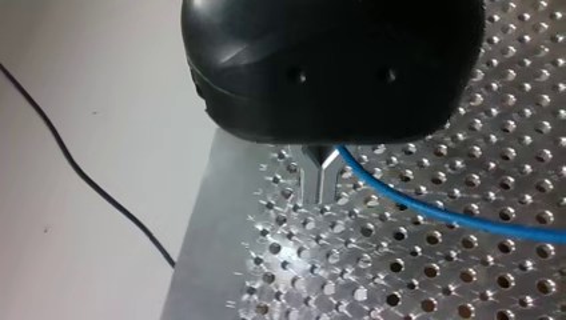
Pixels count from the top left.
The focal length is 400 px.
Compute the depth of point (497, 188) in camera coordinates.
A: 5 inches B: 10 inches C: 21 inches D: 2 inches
B: 10 inches
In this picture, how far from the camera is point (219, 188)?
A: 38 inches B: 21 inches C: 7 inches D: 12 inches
D: 12 inches
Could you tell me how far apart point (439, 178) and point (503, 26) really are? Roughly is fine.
5 inches
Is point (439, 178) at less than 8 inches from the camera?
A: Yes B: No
B: No
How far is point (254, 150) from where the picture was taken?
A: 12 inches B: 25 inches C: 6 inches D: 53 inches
A: 12 inches
